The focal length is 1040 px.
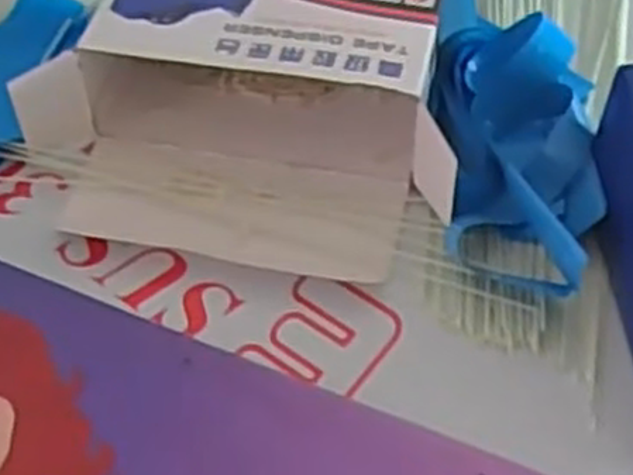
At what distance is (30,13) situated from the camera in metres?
0.73

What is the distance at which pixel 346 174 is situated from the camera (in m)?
0.65

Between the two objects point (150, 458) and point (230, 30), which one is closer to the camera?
point (150, 458)

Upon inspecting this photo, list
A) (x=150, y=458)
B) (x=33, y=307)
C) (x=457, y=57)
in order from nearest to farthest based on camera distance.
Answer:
(x=150, y=458), (x=33, y=307), (x=457, y=57)

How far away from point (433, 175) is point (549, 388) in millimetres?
151

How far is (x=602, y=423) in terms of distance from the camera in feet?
1.77

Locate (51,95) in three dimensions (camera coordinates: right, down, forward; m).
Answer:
(-0.163, -0.088, 0.635)

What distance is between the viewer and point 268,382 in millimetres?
564

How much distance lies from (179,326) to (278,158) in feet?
0.43

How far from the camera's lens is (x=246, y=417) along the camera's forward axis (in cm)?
55.2

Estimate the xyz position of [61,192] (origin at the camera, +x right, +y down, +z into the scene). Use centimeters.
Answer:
(-16.0, -2.8, 65.0)

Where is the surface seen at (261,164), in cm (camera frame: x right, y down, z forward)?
(-3.5, -4.6, 65.3)

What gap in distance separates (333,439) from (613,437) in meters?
0.14

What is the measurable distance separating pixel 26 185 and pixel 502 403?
1.064ft

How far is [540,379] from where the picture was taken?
21.92 inches

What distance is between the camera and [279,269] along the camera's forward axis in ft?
2.00

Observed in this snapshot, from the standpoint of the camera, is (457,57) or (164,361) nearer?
(164,361)

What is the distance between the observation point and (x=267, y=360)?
1.880ft

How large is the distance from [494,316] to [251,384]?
0.457 feet

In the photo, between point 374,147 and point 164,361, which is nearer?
point 164,361

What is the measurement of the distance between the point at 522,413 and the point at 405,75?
7.93 inches

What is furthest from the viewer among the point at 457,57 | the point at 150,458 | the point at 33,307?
the point at 457,57

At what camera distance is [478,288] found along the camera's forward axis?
0.59m
